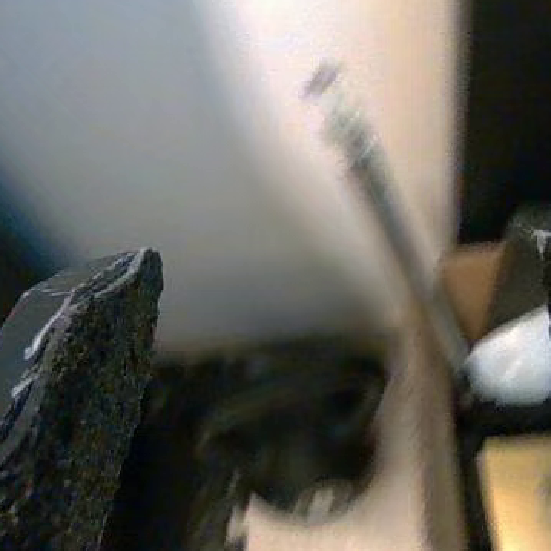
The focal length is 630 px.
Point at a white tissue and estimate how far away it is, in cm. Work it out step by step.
Position in the image: (511, 366)
Opposite edges: (502, 326), (523, 404)
Size in the image = √((523 - 502)² + (404 - 326)²) = 81 px
Actual size ≈ 5.4 cm
Depth = focal length × actual size / size in the image = 630 × 5.4 / 81 = 42.0 cm
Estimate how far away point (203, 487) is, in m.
0.790
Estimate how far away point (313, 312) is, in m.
0.845
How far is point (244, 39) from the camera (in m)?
0.471
